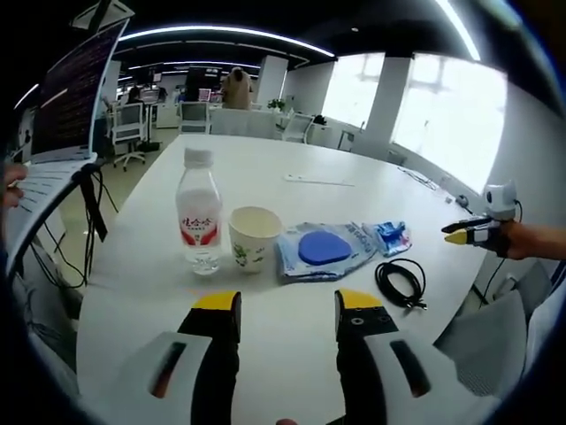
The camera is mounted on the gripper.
Question: The white table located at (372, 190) and the blue-disc pouch: which is further from the camera? Reply in plain English.
Answer: Probably the white table.

Question: how big is the paper cup lengthwise
Reply in plain English.
Answer: It's about 10cm long.

